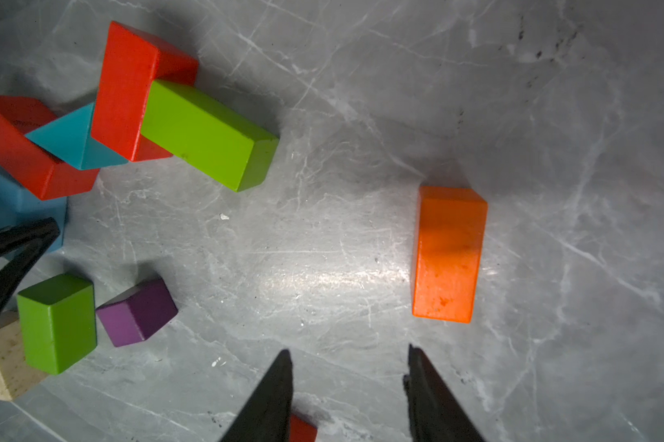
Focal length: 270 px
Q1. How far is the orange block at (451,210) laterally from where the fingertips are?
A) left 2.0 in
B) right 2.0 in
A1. B

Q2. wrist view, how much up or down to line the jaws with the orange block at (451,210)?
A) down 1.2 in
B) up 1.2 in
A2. B

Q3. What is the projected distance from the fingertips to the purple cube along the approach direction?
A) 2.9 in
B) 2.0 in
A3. A

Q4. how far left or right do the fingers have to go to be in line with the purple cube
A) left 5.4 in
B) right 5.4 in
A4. A

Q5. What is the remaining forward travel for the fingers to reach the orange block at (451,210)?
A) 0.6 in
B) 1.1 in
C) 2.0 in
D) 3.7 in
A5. C

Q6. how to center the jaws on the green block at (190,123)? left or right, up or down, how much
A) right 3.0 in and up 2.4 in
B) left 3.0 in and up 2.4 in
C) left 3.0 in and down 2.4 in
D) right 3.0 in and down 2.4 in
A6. B

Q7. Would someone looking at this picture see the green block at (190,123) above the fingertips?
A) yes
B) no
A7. A

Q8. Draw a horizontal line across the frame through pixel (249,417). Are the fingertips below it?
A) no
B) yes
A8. A

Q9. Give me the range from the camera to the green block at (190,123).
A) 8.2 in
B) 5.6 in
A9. B

